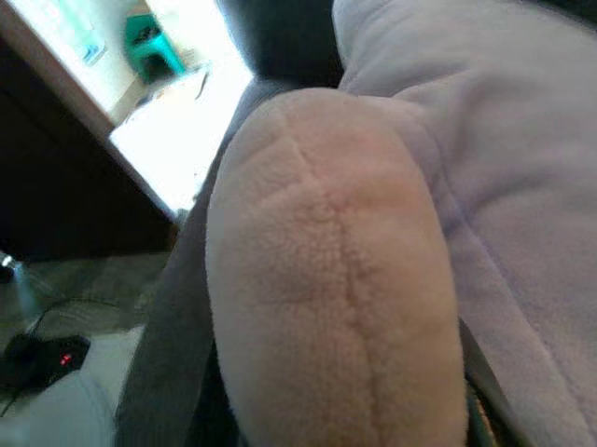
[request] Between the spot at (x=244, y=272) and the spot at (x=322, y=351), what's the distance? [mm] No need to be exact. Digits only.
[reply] 17
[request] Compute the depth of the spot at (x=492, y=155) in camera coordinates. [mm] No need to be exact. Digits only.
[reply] 107
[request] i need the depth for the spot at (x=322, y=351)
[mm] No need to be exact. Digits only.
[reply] 57
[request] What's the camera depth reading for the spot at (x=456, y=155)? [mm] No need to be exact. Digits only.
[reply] 110
